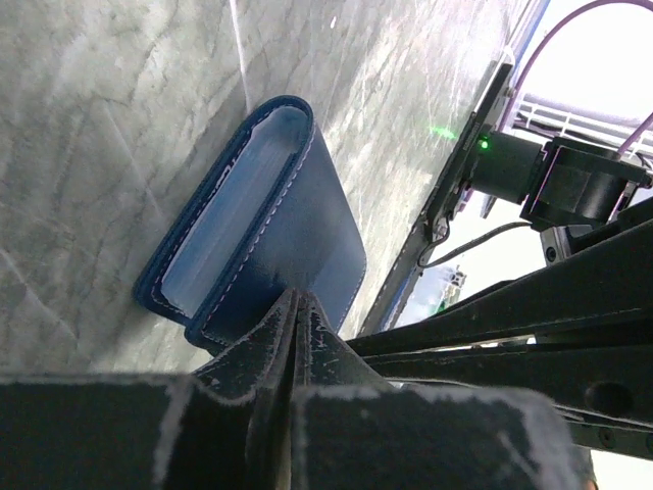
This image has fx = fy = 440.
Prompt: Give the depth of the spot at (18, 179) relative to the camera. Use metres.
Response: About 0.080 metres

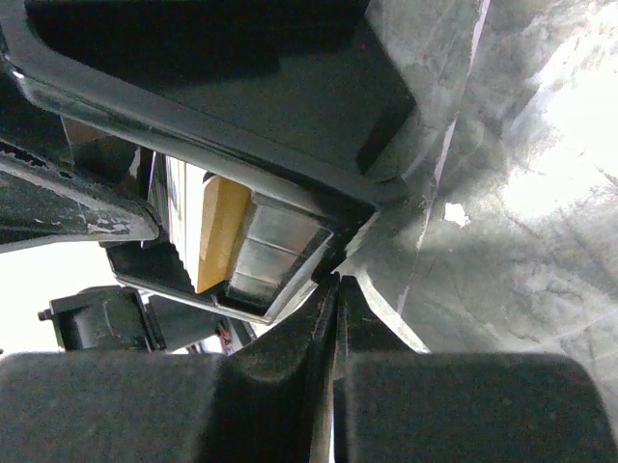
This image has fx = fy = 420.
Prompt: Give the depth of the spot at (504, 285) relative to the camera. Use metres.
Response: About 0.095 metres

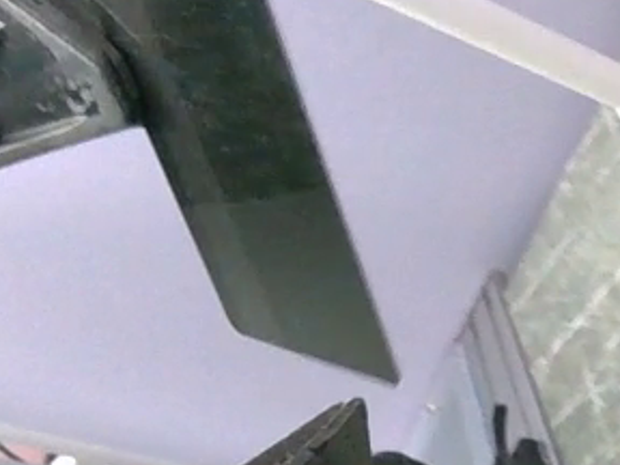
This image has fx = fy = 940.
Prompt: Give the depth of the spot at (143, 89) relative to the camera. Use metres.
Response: About 0.187 metres

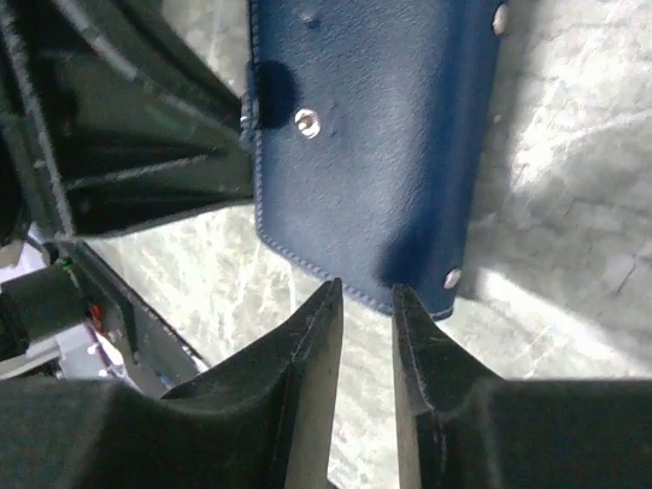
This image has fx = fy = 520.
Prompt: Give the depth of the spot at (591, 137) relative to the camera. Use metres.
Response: About 0.117 metres

